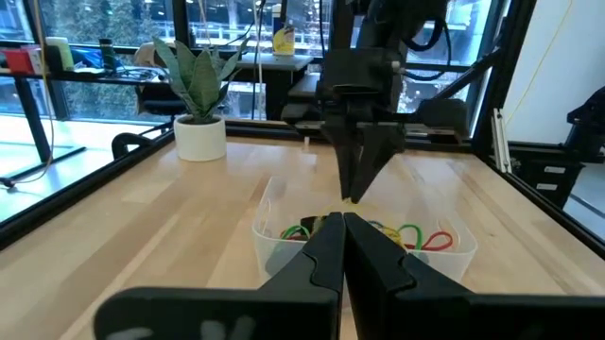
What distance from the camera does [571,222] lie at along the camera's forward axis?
454 mm

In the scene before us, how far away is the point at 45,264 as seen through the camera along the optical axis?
31.7cm

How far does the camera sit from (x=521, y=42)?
631mm

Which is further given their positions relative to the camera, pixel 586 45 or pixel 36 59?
pixel 586 45

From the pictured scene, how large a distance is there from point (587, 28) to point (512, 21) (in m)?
2.326

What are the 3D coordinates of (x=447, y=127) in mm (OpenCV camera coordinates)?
(122, -40, 261)

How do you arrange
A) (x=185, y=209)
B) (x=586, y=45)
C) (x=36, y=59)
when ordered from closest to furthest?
(x=185, y=209) → (x=36, y=59) → (x=586, y=45)

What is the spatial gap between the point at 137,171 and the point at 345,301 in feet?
1.443

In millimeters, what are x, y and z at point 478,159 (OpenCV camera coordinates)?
(404, -34, 708)

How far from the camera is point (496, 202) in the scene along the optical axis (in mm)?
508

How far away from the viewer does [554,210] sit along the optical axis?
0.486 m

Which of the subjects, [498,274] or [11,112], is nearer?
[498,274]

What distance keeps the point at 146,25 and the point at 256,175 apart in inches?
116.84

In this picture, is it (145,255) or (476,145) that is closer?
(145,255)

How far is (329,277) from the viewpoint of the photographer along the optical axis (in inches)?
2.44

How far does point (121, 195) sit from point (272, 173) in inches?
9.67

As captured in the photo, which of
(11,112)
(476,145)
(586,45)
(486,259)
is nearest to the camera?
(486,259)

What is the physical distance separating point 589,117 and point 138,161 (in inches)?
38.38

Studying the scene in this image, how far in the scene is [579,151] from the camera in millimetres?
711

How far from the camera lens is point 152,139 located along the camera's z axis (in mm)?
639

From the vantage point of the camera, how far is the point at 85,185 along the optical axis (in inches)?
18.02

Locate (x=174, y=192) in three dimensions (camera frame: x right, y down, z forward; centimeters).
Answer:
(-20.6, 2.9, 48.1)

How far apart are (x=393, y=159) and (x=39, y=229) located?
612mm
